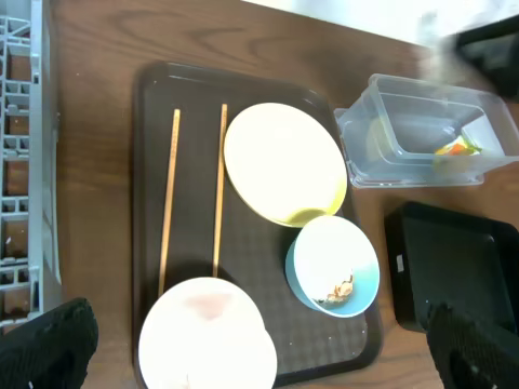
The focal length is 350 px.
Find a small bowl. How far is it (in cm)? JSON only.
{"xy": [330, 244], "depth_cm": 46.3}
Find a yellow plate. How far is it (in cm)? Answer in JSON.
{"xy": [282, 156], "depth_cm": 49.4}
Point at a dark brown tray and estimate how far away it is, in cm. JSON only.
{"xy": [325, 345], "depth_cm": 42.1}
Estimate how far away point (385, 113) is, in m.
0.46
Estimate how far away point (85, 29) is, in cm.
44.5
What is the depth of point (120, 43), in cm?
45.8
